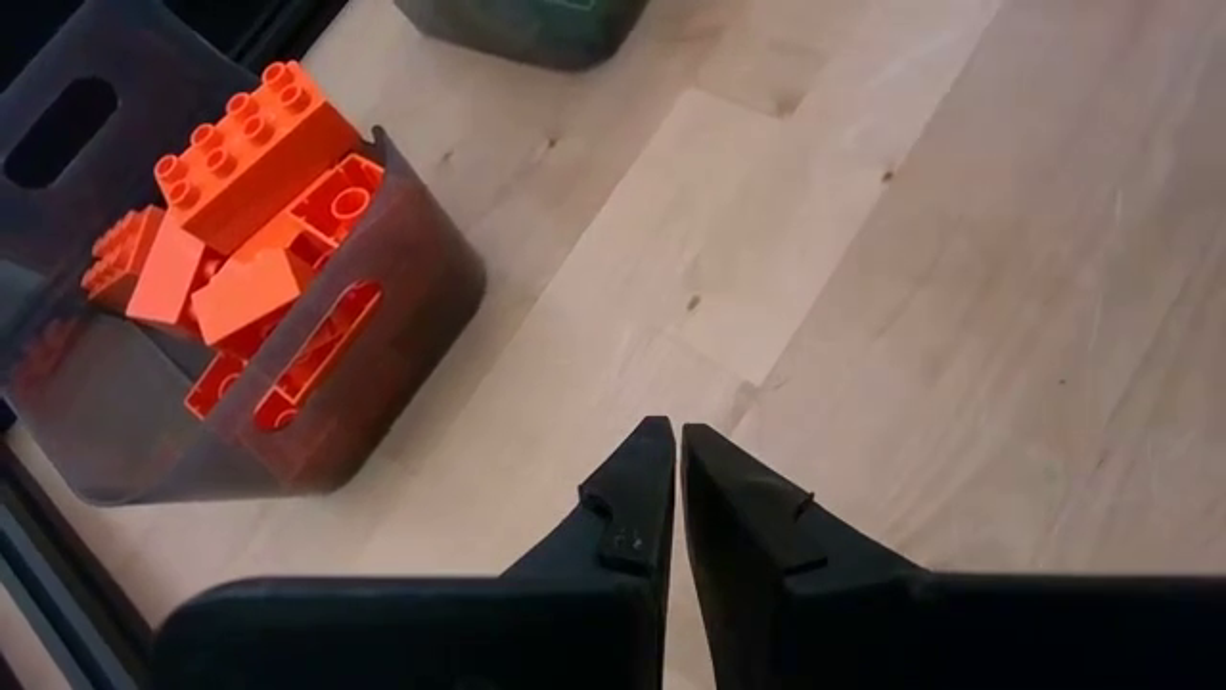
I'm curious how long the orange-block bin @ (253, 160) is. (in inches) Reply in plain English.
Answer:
In real life, the orange-block bin @ (253, 160) is about 2.5 in long.
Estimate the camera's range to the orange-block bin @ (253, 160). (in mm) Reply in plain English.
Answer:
The z-distance from the camera to the orange-block bin @ (253, 160) is 202 mm.
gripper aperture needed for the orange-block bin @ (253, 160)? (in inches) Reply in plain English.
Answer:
The real-world width of the orange-block bin @ (253, 160) is close to 1.4 in.
